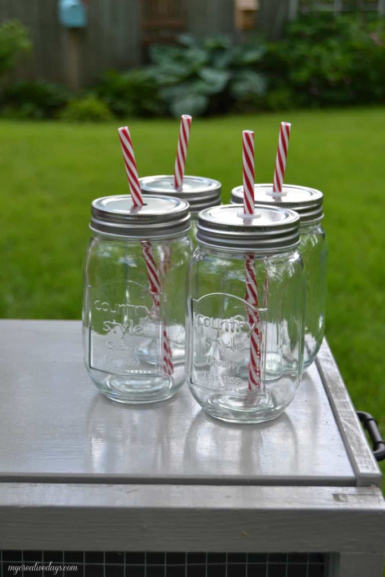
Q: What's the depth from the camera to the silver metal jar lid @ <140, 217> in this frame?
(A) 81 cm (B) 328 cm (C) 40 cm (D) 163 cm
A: (A) 81 cm
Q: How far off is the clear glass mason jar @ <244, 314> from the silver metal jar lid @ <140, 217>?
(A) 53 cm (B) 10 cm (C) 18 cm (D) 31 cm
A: (B) 10 cm
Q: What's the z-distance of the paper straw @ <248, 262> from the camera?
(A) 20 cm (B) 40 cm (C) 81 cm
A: (C) 81 cm
